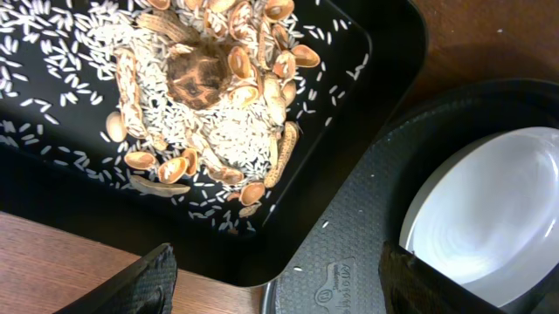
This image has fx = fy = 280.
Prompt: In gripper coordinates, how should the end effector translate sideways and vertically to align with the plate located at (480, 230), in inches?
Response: Right: 7 inches; down: 4 inches.

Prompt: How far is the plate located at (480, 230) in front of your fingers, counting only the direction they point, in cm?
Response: 14 centimeters.

